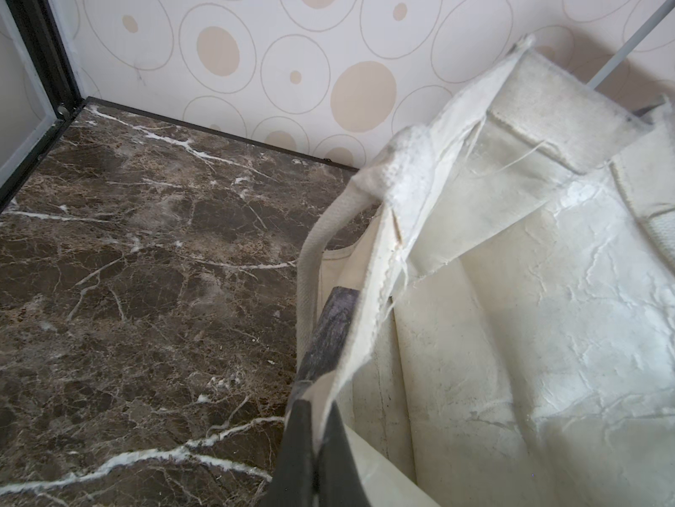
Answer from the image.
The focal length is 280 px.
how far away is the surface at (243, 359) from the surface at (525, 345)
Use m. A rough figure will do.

0.25

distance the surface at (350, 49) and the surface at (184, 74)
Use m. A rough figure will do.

0.24

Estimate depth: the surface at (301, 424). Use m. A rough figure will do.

0.08

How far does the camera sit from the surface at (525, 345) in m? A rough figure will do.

0.24

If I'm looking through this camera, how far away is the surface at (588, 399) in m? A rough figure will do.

0.22

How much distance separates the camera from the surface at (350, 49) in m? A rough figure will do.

0.40

